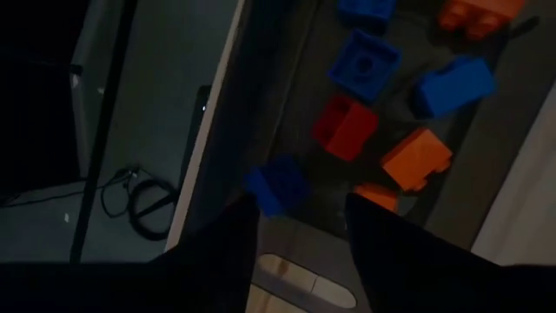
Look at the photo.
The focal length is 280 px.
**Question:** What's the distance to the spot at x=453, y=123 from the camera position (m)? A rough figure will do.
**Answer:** Somewhere near 0.18 m.

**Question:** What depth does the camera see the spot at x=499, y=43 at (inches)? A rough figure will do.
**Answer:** Looks like 6 in.

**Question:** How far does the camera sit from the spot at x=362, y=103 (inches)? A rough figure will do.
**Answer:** Its depth is about 7 in.

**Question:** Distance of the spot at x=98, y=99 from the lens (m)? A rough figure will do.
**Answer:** 1.31 m or so.

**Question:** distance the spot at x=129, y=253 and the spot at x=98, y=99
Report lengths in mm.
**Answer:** Best guess: 748 mm.

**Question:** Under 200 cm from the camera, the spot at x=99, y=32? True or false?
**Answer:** true

